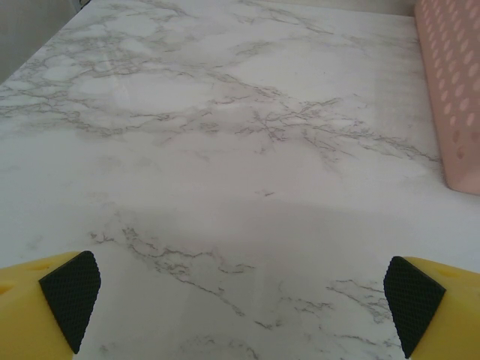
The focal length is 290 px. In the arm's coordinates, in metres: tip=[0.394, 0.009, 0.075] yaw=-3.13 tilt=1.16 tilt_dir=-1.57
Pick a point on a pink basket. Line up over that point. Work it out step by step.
Pink basket: at (447, 22)
Spot straight below the gripper: (237, 317)
Offset right in the image ≈ 0.177 m
Offset up in the image ≈ 0.232 m
Image right, in the arm's axes = (cos(yaw), sin(yaw)) = (cos(-3.13), sin(-3.13)) = (-1.000, -0.012)
Image up, in the arm's axes = (-sin(yaw), cos(yaw)) = (0.012, -1.000)
Move = offset right × image right + offset up × image up = 0.177 × (-1.000, -0.012) + 0.232 × (0.012, -1.000) = (-0.174, -0.234) m
New position = tip + move = (0.394, 0.009) + (-0.174, -0.234) = (0.220, -0.225) m
Distance to move = √((-0.174)² + (-0.234)²) = 0.292 m
Lined up before moving (within 0.02 m)? 0.292 ≥ 0.02, so no
